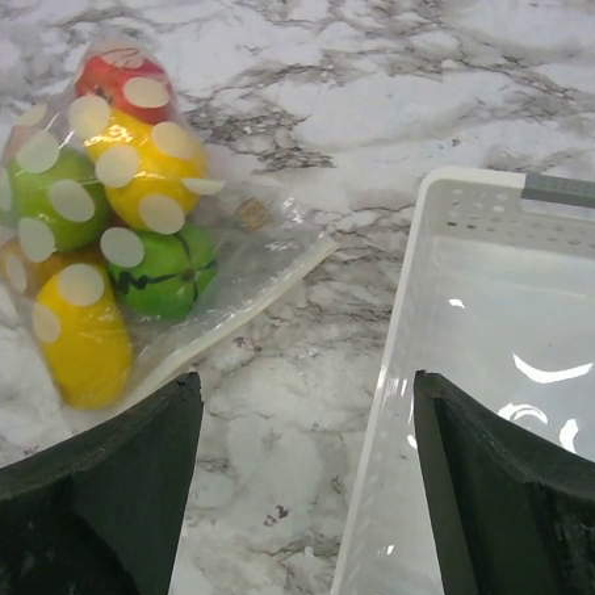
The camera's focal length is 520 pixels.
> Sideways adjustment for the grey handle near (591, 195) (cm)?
Approximately 16.9 cm to the right.
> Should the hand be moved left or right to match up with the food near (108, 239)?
Should be left.
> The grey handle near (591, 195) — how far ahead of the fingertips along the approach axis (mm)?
180 mm along the approach axis.
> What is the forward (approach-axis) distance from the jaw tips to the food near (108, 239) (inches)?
7.3 in more.
